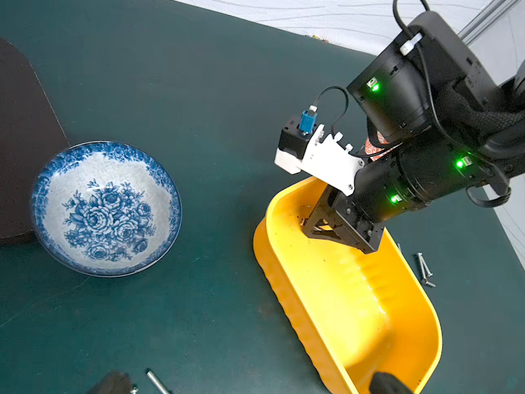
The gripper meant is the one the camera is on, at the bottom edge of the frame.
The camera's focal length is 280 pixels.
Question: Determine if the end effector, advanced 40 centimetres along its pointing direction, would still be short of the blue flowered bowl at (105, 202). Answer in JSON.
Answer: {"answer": false}

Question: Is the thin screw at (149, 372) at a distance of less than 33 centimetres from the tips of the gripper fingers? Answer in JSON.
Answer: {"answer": true}

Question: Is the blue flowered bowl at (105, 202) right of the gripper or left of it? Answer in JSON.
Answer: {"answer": "left"}

